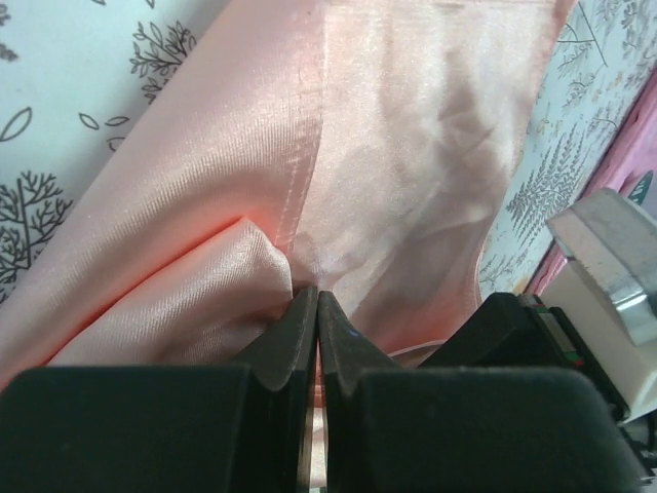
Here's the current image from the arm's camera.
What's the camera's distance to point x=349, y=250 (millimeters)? approximately 155 mm
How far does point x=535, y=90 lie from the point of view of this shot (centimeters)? approximately 19.6 cm
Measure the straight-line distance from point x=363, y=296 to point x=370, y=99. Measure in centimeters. approximately 8.5 cm
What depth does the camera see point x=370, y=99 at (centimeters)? approximately 13.0 cm
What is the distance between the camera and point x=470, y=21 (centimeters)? approximately 14.6 cm
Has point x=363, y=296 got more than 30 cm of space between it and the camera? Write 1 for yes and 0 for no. 0
